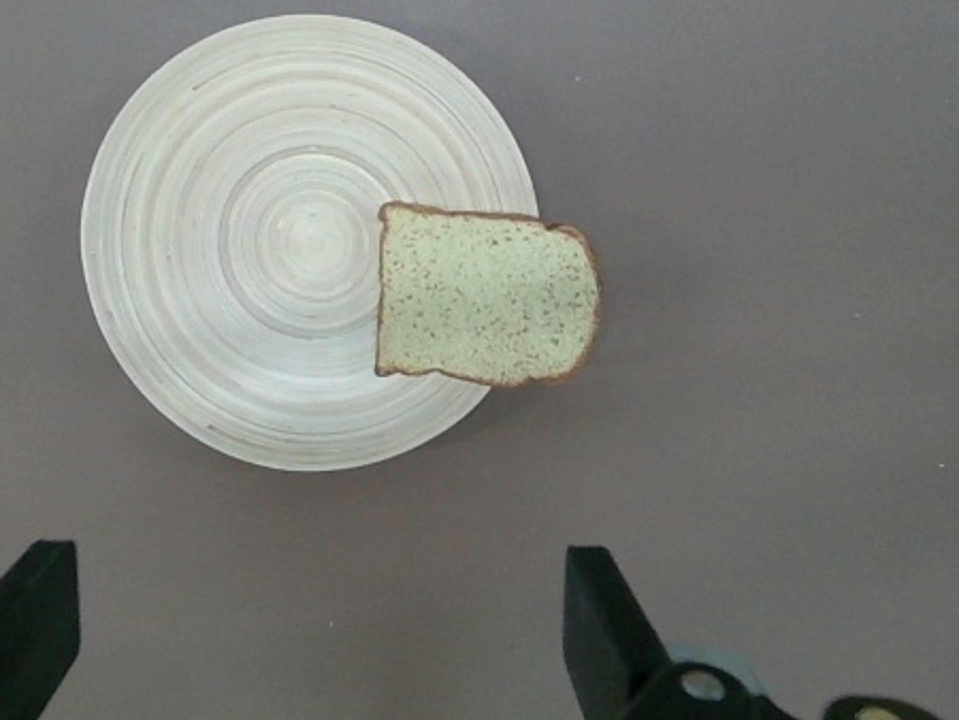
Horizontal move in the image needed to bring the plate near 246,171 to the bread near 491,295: right.
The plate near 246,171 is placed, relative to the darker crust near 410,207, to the left in this shot.
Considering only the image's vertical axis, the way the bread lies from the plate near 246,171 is down.
